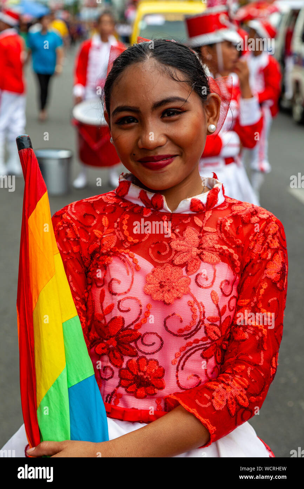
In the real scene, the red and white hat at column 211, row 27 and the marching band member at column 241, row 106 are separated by 0.48 metres, point to point.
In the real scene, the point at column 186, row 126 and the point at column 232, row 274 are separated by 0.44 metres, point to point.
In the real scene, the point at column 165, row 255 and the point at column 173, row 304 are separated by 0.14 metres, point to point.
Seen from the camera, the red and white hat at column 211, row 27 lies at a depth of 4.44 metres.
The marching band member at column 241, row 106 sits 4.23 metres from the camera.
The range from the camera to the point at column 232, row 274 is 2.62 metres.
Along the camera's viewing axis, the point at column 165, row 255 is 2.63 metres out.
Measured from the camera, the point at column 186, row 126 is 2.59 metres away.
